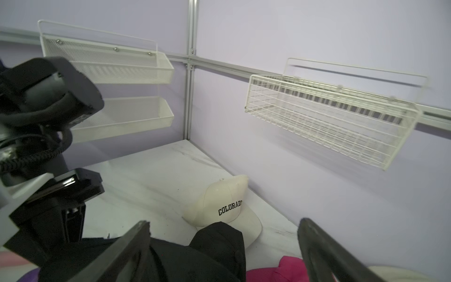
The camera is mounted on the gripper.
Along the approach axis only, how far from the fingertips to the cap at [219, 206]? About 26.4 cm
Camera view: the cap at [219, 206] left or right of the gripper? Left
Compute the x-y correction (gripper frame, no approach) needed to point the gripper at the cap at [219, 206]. Left by 1.1 cm, down by 28.1 cm
